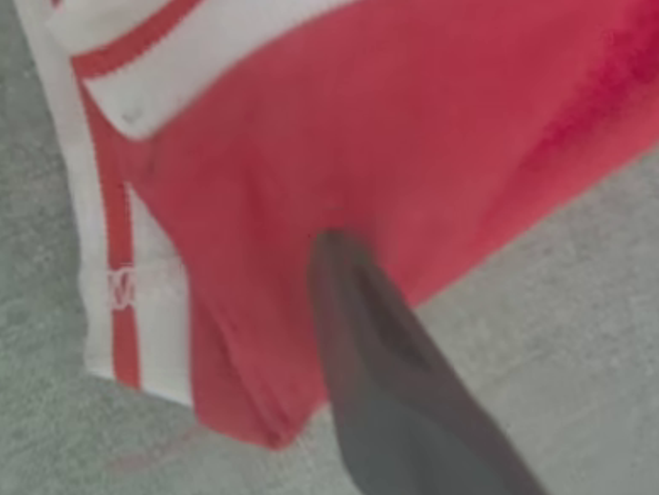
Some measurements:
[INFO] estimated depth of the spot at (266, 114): 11.3 centimetres.
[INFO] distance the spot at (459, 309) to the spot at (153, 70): 6.9 centimetres.
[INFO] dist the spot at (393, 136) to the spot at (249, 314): 3.3 centimetres.
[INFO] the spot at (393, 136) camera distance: 12.0 centimetres.
